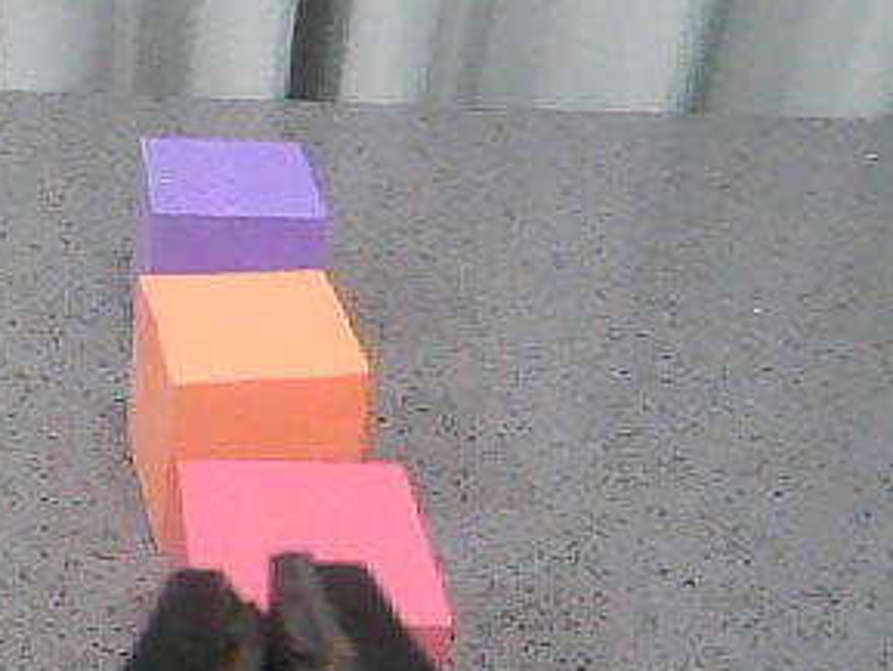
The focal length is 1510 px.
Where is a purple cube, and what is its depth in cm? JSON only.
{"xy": [220, 205], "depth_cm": 51.3}
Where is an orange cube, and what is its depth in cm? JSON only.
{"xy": [248, 357], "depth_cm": 43.0}
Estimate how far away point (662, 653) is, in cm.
43.3
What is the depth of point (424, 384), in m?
0.539
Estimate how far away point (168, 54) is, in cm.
75.2
